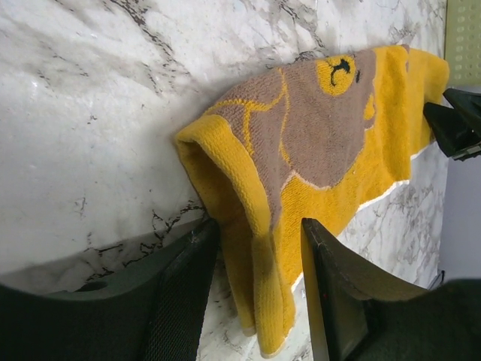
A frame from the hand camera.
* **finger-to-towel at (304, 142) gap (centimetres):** 6.5
